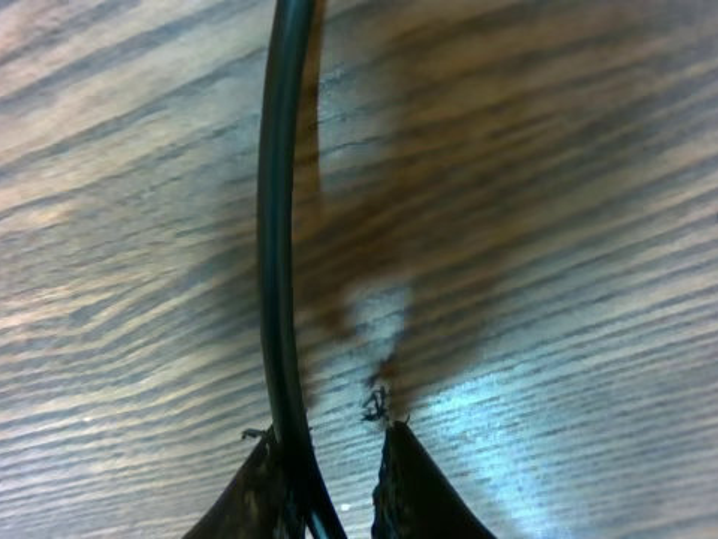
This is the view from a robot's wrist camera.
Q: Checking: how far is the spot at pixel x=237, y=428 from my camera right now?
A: 107 mm
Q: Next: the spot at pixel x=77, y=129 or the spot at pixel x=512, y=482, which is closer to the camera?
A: The spot at pixel x=77, y=129
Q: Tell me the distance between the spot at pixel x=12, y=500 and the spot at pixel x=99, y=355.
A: 63 mm
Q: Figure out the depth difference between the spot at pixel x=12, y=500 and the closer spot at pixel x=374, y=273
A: 40 mm
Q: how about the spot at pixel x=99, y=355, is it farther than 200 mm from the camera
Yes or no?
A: No
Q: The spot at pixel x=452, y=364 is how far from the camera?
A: 94 mm
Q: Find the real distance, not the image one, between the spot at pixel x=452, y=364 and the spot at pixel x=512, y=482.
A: 34 mm
